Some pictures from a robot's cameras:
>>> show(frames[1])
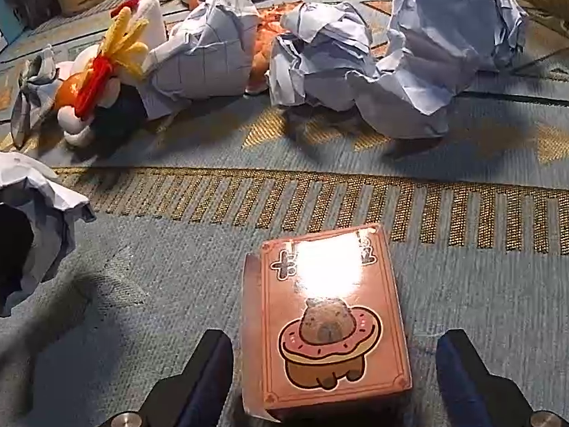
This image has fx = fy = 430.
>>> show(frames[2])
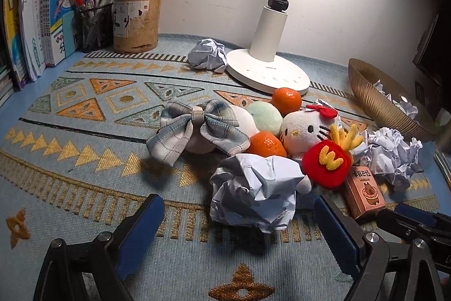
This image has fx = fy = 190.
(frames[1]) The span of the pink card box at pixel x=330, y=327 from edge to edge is 4 cm.
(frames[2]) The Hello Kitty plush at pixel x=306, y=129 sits 16 cm from the camera.
